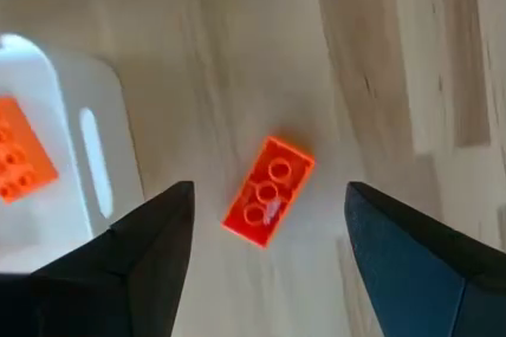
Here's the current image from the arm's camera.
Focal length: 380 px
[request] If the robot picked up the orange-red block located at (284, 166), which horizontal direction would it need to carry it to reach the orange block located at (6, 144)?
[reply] left
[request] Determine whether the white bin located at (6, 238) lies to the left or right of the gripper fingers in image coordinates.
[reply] left
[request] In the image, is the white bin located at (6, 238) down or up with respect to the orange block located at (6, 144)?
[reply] down
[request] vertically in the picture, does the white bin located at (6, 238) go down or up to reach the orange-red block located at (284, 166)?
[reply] up
